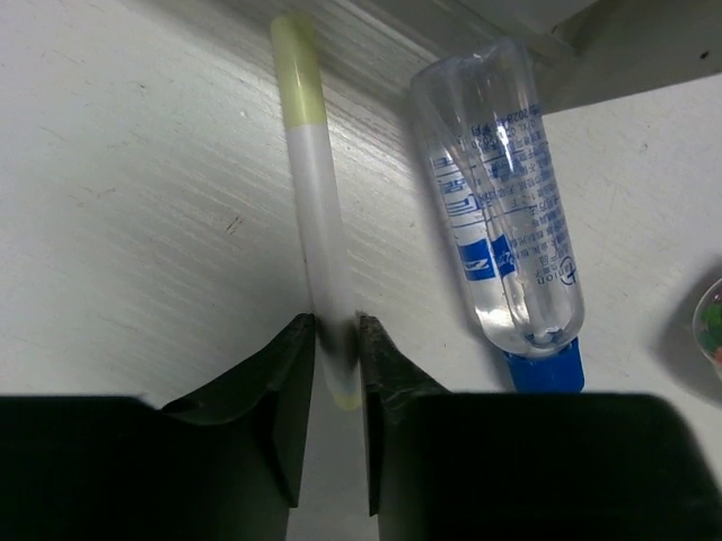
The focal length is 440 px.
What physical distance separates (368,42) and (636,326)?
0.450 ft

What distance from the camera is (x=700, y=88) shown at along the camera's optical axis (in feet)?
0.47

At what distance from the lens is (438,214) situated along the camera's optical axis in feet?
0.48

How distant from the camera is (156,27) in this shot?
0.419 feet

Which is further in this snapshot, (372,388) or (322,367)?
(322,367)

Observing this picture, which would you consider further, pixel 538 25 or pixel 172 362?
pixel 172 362

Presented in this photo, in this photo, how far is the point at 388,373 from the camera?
9.2 centimetres

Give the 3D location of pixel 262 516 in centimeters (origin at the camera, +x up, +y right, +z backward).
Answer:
(-4.3, -1.6, -7.8)

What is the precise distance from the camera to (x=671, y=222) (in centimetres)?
15.4

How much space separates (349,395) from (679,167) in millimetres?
138

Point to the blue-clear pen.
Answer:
(508, 215)

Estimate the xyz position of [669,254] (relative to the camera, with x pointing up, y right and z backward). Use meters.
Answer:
(0.007, 0.113, -0.157)

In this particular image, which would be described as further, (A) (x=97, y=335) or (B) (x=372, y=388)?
(A) (x=97, y=335)

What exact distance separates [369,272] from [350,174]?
33mm

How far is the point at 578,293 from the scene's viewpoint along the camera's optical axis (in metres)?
0.13

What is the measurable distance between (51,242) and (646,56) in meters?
0.17

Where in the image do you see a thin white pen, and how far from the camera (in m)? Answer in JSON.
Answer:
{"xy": [317, 225], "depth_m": 0.141}

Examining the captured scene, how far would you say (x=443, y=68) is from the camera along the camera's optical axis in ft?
0.38

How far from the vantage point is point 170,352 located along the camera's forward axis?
0.15 metres
